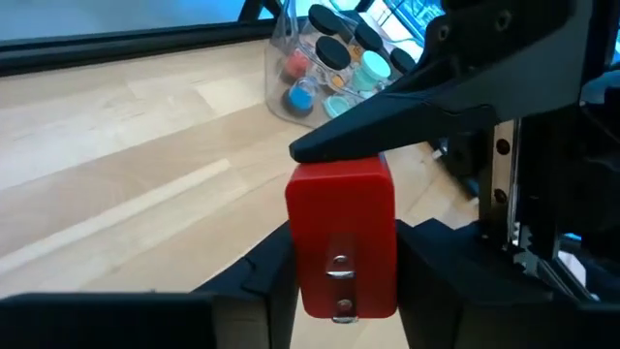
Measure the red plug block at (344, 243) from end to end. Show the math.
Real size ≈ 4.6 cm
Edges: (336, 162), (353, 320)
Size in the image = √((353 - 336)² + (320 - 162)²) = 159 px
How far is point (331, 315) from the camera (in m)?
0.09
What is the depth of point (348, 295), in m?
0.09
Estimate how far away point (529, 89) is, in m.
0.08
